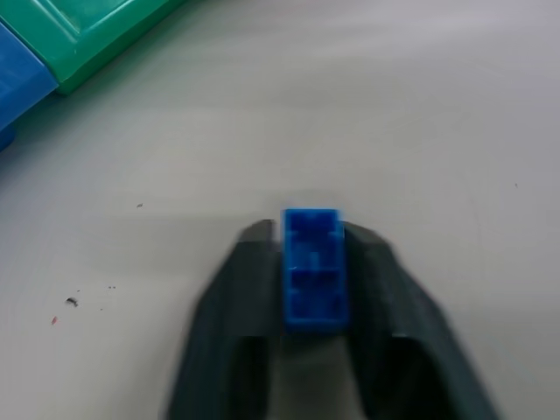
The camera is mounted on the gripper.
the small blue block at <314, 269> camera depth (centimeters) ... 8
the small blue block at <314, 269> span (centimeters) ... 3
